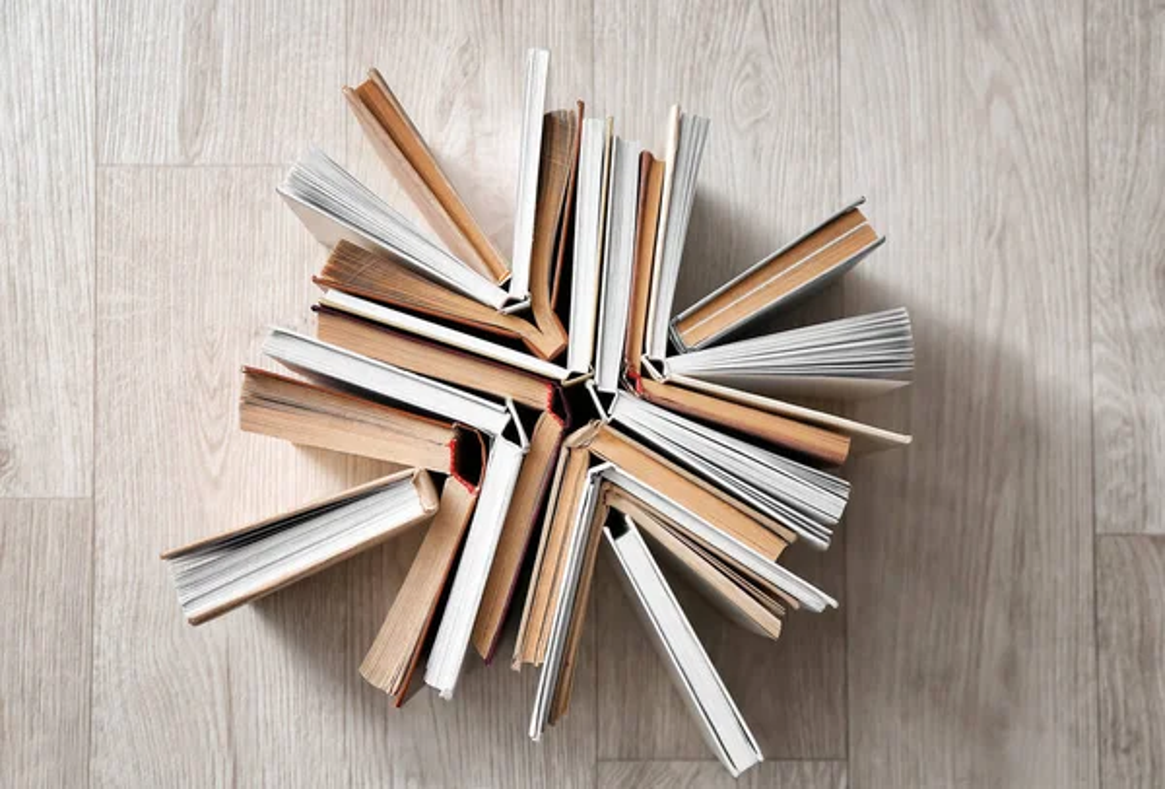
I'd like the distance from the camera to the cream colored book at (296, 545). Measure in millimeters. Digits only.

824

